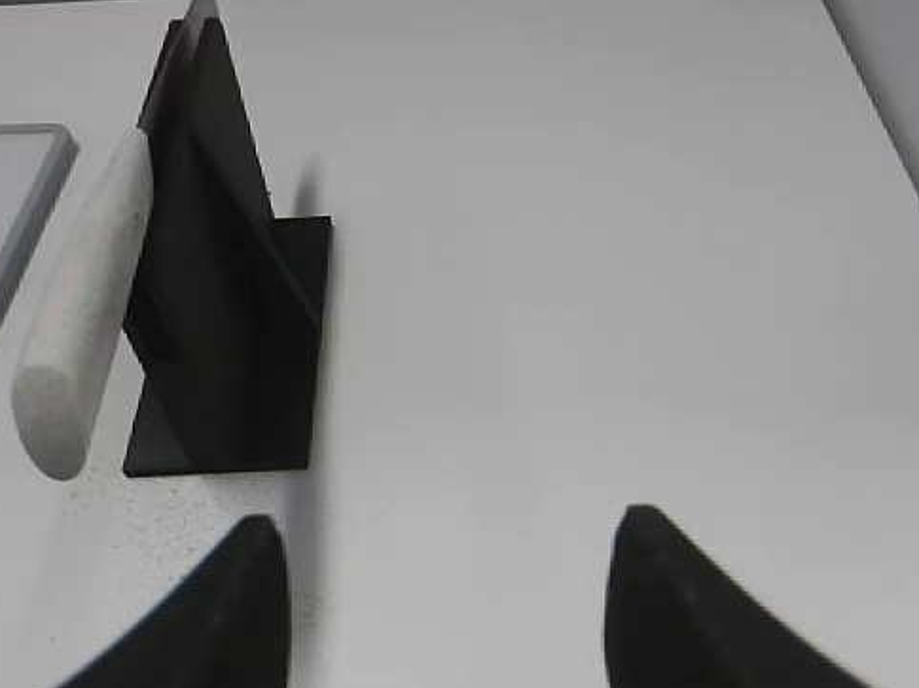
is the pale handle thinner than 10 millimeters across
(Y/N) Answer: N
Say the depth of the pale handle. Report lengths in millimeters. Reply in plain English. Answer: From the viewpoint of this photo, the pale handle is 248 millimeters away.
